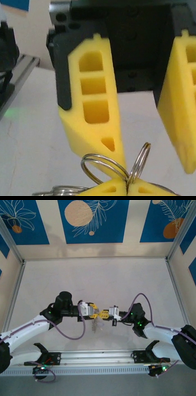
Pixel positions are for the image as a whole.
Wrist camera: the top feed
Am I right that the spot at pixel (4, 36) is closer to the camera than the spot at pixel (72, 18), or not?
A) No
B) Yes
A

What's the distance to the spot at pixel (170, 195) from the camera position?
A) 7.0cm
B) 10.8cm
A

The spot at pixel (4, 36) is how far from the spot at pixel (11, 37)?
1.0cm.

